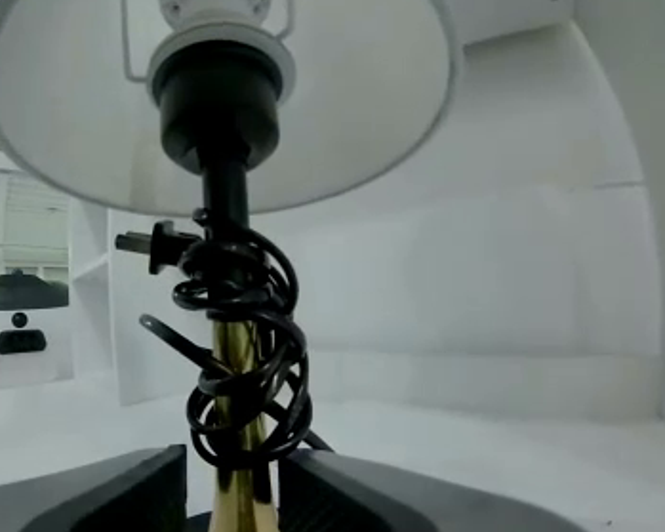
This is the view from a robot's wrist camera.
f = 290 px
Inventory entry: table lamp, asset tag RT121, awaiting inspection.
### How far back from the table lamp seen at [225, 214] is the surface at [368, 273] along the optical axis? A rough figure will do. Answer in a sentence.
Relative to the camera, the surface at [368, 273] is deeper than the table lamp seen at [225, 214] by 0.34 m.

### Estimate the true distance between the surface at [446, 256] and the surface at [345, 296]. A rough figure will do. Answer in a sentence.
Measured in 3D, the distance from the surface at [446, 256] to the surface at [345, 296] is 0.15 m.

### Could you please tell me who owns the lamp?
I'm sorry, but the photo can't tell me who owns it.

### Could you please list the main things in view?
Lamp, coiled cord with plug, gripper jaws, white surroundings

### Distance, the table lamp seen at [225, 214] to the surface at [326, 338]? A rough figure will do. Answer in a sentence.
Between the table lamp seen at [225, 214] and the surface at [326, 338], the distance is 0.38 m.

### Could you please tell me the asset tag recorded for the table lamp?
RT121

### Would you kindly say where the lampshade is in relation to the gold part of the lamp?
The lampshade is above the gold part of the lamp.

